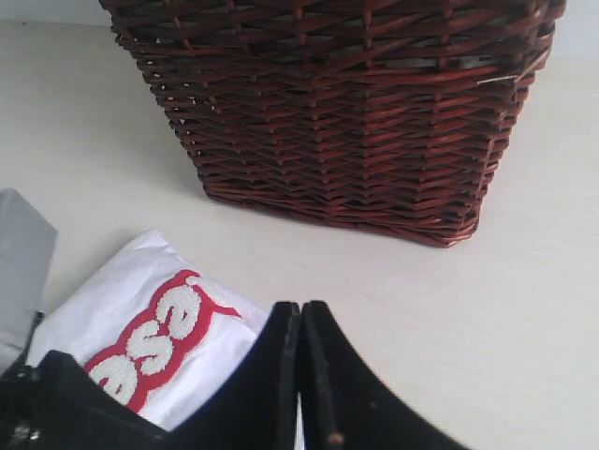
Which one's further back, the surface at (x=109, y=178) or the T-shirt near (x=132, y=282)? The surface at (x=109, y=178) sits farther back.
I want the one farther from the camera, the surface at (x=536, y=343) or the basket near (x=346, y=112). Farther: the surface at (x=536, y=343)
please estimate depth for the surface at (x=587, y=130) 47.0 cm or so.
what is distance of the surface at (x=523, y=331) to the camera 36.9 cm or so.
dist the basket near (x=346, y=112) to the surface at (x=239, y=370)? Looks like 24.8 cm.
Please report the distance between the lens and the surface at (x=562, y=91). The depth is 50.7 cm.
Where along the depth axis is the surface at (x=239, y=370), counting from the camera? Roughly 8.3 cm.
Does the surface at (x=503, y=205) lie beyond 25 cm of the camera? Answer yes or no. yes
